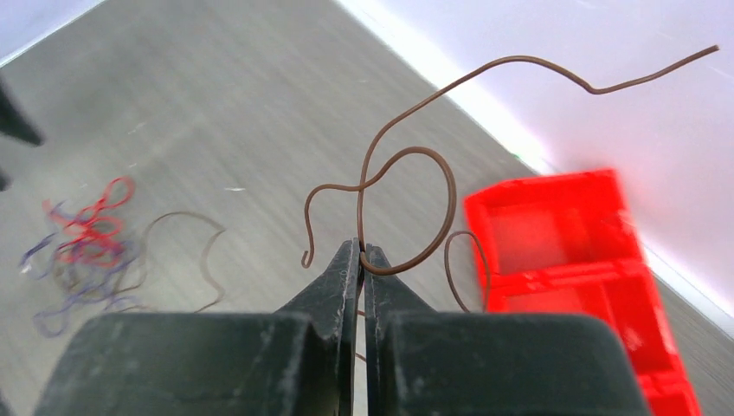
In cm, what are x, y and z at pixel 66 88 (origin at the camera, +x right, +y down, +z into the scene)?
(-47.8, -19.0, 58.4)

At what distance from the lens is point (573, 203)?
0.50 m

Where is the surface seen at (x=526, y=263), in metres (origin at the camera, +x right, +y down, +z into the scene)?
(0.211, 0.072, 0.499)

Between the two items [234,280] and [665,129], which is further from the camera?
[234,280]

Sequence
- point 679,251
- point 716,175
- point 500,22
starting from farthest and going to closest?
1. point 679,251
2. point 500,22
3. point 716,175

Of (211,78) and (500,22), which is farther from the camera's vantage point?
(211,78)

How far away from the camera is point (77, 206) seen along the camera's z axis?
52.7 cm

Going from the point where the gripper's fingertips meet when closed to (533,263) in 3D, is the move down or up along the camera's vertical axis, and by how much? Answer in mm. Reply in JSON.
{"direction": "down", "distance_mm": 55}

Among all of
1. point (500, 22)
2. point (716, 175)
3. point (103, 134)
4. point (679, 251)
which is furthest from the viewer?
point (103, 134)

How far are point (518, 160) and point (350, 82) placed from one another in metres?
0.28

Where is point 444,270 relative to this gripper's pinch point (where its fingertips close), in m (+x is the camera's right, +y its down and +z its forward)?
(0.104, 0.065, 0.350)

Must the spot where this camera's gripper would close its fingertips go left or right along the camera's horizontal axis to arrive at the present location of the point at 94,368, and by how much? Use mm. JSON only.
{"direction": "left", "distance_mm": 20}

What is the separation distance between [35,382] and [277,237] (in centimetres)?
34.1

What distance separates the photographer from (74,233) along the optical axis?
0.52 metres

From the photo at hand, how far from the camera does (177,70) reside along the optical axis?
1.947 feet

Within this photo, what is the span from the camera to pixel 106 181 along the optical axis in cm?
53.8

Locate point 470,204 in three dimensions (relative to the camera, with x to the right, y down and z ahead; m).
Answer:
(0.131, -0.006, 0.487)

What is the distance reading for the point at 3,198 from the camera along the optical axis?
531mm

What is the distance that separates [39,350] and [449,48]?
2.240ft

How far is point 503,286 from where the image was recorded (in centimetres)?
44.1

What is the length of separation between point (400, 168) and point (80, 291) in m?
0.46

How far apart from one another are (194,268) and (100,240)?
0.14 meters

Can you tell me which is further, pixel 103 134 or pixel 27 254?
pixel 103 134

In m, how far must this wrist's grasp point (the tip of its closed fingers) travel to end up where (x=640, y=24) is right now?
0.36

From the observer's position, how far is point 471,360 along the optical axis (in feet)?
0.10

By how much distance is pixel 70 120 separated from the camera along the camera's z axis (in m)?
0.57

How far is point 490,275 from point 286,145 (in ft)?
1.11
